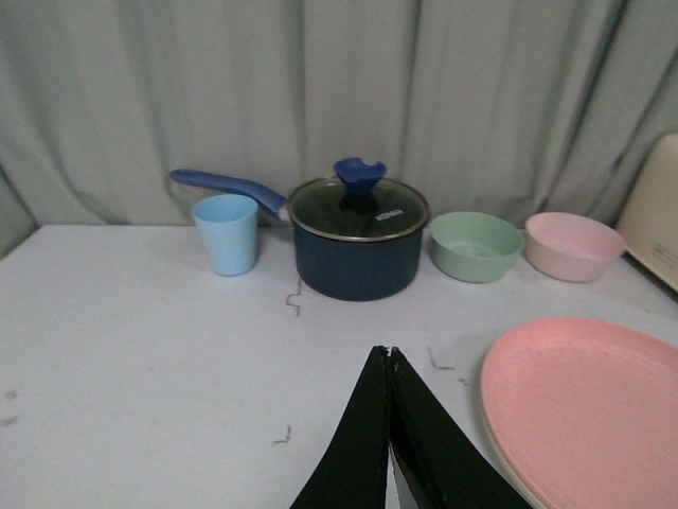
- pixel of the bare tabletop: column 128, row 351
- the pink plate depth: 36.7 centimetres
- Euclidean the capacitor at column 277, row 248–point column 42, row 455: capacitor not visible
